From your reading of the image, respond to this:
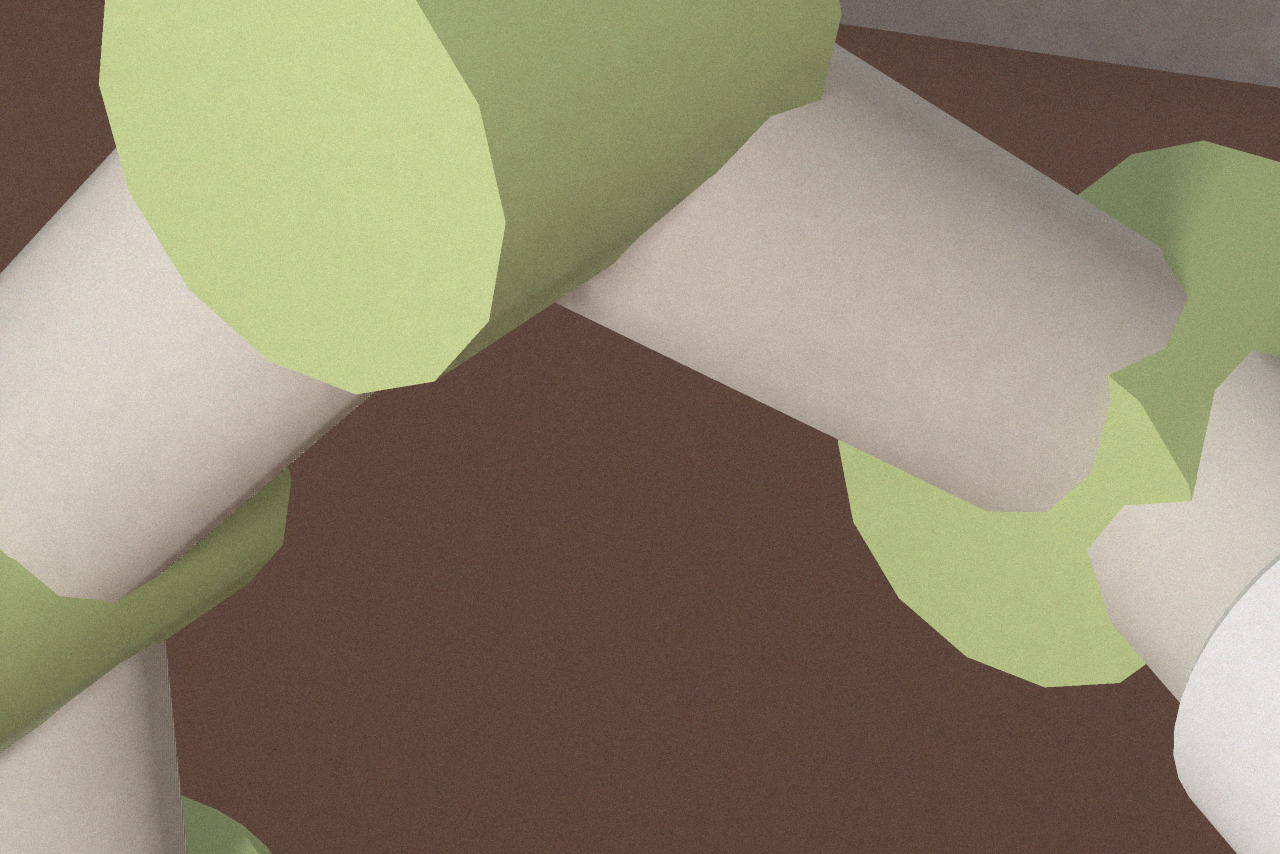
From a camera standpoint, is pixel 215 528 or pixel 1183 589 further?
pixel 215 528

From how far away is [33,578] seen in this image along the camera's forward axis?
0.564 meters

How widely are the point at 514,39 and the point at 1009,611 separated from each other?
196 mm

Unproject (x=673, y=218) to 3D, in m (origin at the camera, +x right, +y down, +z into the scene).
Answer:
(0.005, -0.030, 0.478)

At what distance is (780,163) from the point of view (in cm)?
48.6

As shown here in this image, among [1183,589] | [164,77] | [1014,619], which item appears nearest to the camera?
[164,77]

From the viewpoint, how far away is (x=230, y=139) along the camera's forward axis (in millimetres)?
457

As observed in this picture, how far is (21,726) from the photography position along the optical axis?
58.0 centimetres

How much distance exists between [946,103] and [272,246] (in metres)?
2.422

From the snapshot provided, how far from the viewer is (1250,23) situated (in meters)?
2.851

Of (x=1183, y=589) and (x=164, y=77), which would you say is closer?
(x=164, y=77)

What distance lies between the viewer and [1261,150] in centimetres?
277.0

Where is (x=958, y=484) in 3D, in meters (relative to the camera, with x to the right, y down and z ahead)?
(0.054, 0.010, 0.566)

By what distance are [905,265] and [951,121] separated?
0.034 meters

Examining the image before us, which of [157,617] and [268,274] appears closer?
[268,274]

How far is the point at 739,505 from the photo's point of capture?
2316mm

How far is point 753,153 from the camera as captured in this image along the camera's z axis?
48.2cm

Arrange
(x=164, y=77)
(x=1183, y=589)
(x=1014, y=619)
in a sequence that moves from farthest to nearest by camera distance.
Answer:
(x=1014, y=619), (x=1183, y=589), (x=164, y=77)

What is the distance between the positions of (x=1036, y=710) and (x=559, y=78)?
1.709 meters

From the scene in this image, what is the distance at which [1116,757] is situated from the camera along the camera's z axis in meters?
2.069

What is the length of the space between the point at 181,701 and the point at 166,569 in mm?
1561

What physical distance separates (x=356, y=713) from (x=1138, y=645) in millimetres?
1575

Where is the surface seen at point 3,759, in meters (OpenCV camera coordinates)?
(-0.115, 0.060, 0.598)
